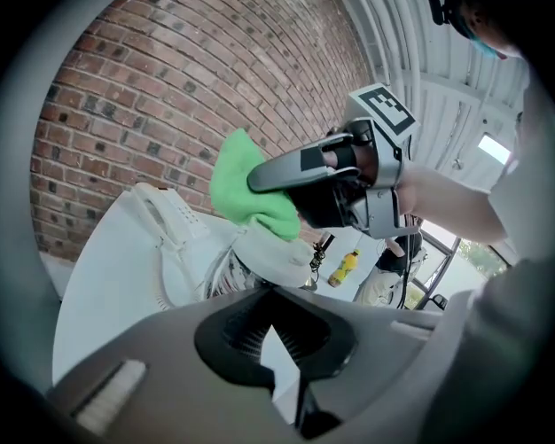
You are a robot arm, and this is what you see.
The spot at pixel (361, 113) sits 9.1 centimeters from the camera.
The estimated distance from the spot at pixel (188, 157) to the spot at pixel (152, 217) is 27.8 centimeters.
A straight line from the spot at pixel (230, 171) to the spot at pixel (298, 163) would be 7.1 centimeters long.
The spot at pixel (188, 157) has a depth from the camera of 39.7 centimeters.
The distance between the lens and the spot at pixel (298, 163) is 11.0 centimeters.
